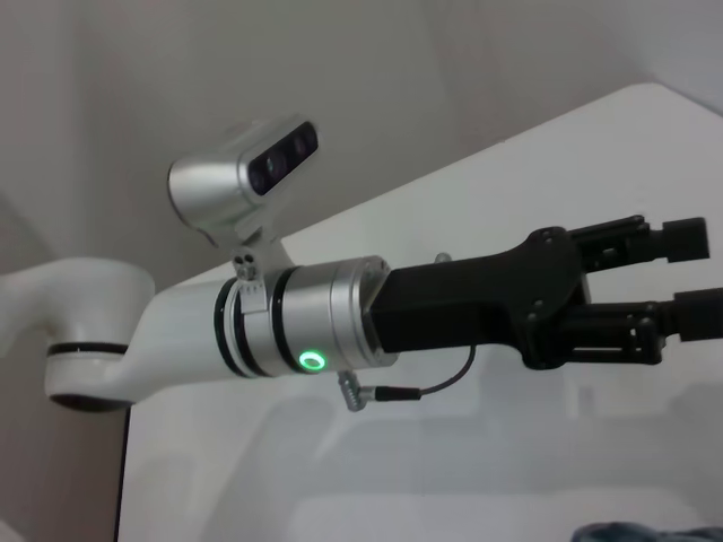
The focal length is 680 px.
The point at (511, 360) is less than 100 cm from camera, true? yes
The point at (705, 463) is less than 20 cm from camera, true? no
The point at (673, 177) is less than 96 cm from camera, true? yes
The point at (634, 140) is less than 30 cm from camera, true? no
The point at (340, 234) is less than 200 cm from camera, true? yes
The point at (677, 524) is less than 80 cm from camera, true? yes
